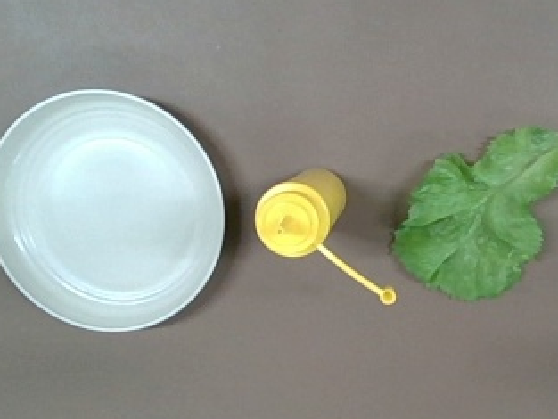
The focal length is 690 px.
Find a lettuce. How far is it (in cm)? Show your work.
Position in the image: (482, 216)
Edges: (449, 295), (507, 130)
Apparent size = sqrt((507 - 449)^2 + (295 - 130)^2) = 175 px
Real size ≈ 14.5 cm
Distance from the camera = focal length * real size / apparent size = 690 * 14.5 / 175 = 57.2 cm
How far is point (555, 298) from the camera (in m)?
0.585
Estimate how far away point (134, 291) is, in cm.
58.9
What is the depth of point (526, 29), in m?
0.544
